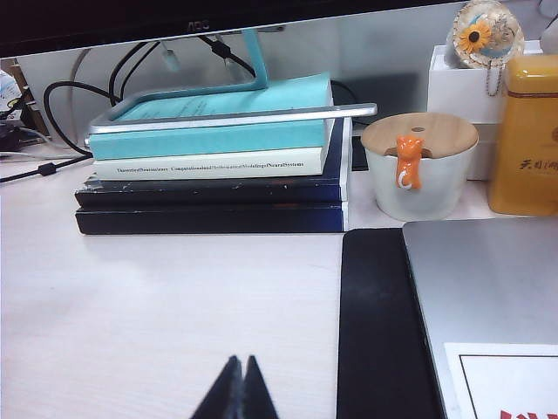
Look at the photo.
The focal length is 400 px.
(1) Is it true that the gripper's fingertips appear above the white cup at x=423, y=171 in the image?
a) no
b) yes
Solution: a
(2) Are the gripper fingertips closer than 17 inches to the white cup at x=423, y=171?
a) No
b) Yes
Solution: b
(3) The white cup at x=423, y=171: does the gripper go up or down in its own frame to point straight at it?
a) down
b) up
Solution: a
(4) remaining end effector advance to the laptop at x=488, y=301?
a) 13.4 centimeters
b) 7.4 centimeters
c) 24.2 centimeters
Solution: a
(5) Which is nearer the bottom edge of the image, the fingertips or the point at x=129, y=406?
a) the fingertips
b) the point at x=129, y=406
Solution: b
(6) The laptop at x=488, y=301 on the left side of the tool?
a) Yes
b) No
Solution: b
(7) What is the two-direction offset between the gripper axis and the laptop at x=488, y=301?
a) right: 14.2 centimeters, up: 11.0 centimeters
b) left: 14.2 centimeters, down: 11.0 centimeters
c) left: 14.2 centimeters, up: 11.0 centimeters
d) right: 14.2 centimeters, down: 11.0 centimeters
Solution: d
